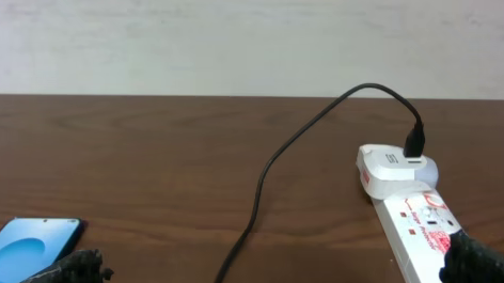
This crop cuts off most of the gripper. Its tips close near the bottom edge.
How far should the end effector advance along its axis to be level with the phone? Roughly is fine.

Approximately 18 centimeters

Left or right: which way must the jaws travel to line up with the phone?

Left

